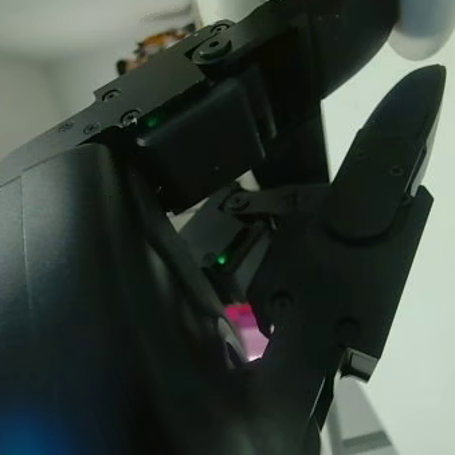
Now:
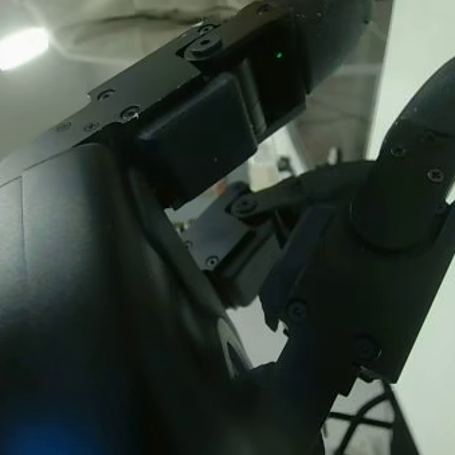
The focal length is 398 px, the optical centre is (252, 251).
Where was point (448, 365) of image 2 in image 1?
out of view
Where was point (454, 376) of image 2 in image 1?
out of view
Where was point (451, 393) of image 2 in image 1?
out of view
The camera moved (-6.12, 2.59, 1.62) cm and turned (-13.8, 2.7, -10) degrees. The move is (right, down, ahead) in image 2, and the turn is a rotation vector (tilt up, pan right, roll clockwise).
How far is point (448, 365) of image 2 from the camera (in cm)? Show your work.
Same point in image 1: out of view, so can't triangulate
Depth: about 45.8 cm
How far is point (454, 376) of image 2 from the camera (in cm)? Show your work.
Same point in image 1: out of view, so can't triangulate
Depth: about 45.0 cm
